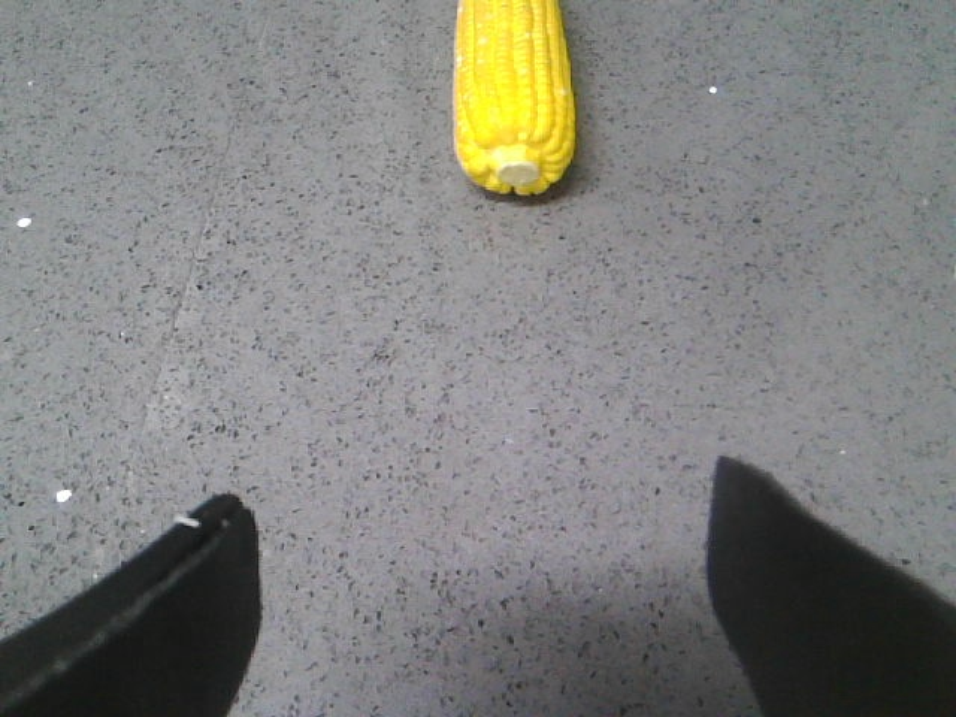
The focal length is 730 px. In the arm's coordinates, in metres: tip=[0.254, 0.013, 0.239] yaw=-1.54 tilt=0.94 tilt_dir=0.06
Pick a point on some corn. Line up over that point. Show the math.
Corn: pixel (514, 93)
Going straight down, the gripper lands at: (511, 680)
Error right in the image ≈ 0.010 m
Error up in the image ≈ 0.208 m
Image right, in the arm's axes = (cos(yaw), sin(yaw)) = (cos(-1.54), sin(-1.54)) = (0.031, -1.000)
Image up, in the arm's axes = (-sin(yaw), cos(yaw)) = (1.000, 0.031)
Move = error right * image right + error up * image up = 0.010 * (0.031, -1.000) + 0.208 * (1.000, 0.031) = (0.208, -0.004) m
New position = tip + move = (0.254, 0.013) + (0.208, -0.004) = (0.462, 0.009) m
Distance to move = sqrt(0.208^2 + (-0.004)^2) = 0.208 m
Already lined up (within 0.02 m)? 0.208 >= 0.02, so no
